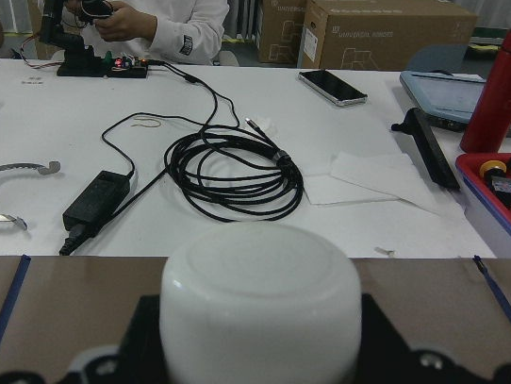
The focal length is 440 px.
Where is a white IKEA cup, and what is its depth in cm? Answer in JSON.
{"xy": [260, 299], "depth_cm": 11.3}
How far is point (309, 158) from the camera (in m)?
0.757
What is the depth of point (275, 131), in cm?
82.4
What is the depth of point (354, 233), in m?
0.613
